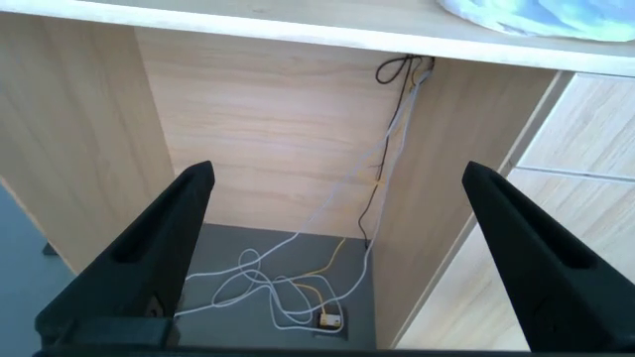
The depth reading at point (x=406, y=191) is 85.9 cm.
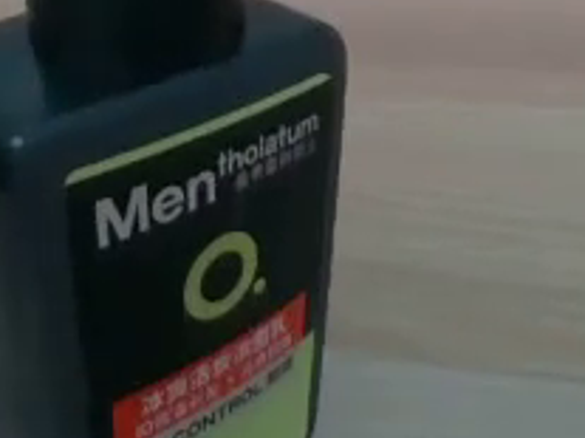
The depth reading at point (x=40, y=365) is 14.4 cm.
